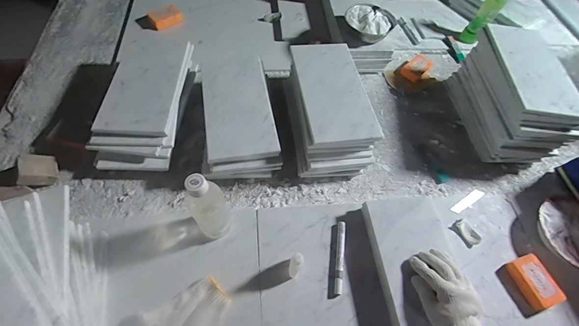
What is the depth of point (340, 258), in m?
0.567
